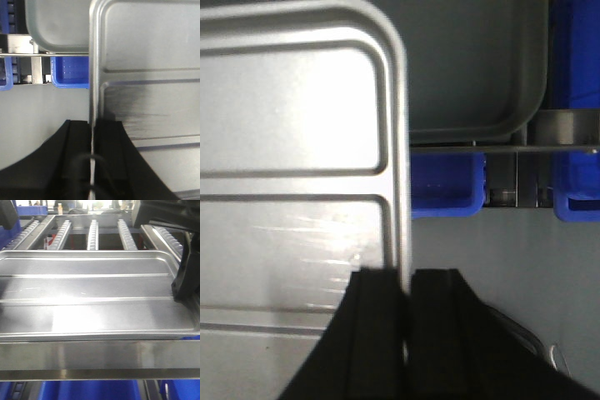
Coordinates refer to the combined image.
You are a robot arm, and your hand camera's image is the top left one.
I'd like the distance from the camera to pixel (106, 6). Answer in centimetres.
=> around 11.5 centimetres
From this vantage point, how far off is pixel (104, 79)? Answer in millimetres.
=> around 125 millimetres
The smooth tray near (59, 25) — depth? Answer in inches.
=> around 9.1 inches
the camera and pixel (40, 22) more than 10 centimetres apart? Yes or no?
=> yes
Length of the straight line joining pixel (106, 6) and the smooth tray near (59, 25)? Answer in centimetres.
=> around 13.1 centimetres
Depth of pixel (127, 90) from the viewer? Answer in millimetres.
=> around 130 millimetres
